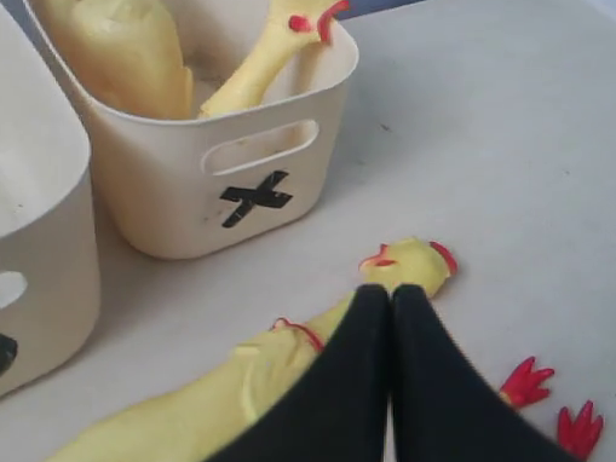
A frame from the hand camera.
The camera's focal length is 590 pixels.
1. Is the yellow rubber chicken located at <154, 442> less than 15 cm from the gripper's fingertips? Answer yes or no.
No.
